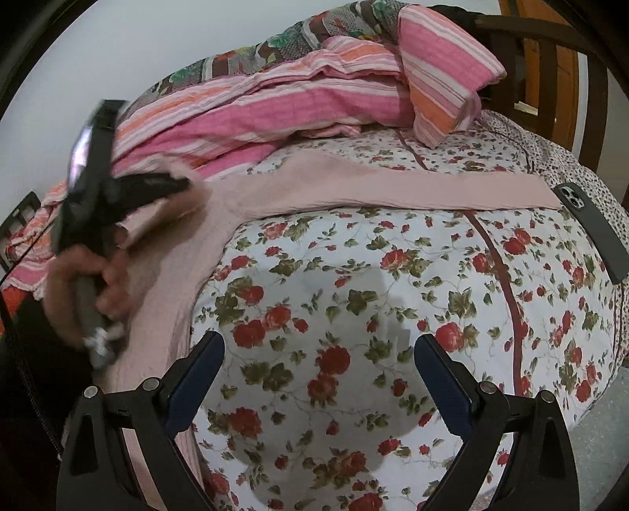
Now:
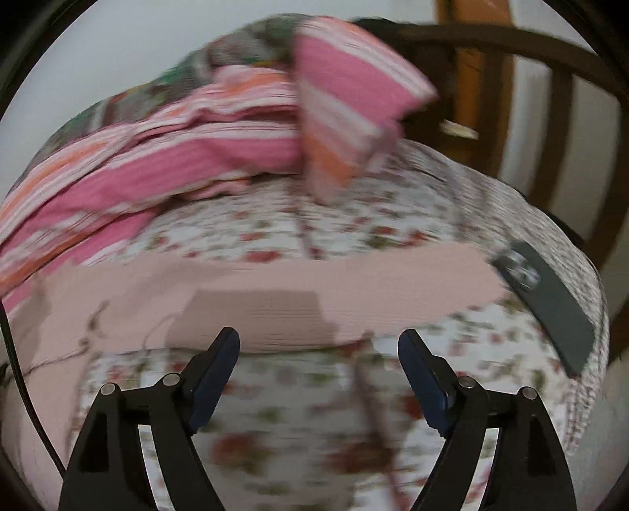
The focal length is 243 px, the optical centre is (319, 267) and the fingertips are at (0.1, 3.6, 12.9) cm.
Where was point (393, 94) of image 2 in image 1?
[478, 70]
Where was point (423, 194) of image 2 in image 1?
[501, 146]
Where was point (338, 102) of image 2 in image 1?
[438, 71]
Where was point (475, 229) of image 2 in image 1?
[539, 170]
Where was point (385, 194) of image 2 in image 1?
[473, 145]
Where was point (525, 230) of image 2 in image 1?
[575, 177]
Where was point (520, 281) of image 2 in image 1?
[571, 203]
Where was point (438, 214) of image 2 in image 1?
[512, 159]
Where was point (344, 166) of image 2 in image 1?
[448, 117]
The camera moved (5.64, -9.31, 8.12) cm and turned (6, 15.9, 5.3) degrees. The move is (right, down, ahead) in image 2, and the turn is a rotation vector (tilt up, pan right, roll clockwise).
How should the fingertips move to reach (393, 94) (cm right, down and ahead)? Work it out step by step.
In image 1: (478, 70)
Lens distortion: too large to triangulate
Estimated depth ≈ 21.2 cm
Right of the camera ≈ 8.3 cm
Down from the camera ≈ -19.4 cm
Offset = (right, down, depth) − fingertips = (8.3, -19.4, 21.2) − (0.1, 3.6, 12.9) = (8.2, -23.0, 8.3) cm
If I closed now, would that point be between the fingertips? no
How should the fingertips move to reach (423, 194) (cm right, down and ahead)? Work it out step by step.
In image 1: (501, 146)
Lens distortion: too large to triangulate
Estimated depth ≈ 29.3 cm
Right of the camera ≈ 14.0 cm
Down from the camera ≈ -9.8 cm
Offset = (right, down, depth) − fingertips = (14.0, -9.8, 29.3) − (0.1, 3.6, 12.9) = (13.9, -13.4, 16.4) cm
If I closed now, would that point be between the fingertips? no
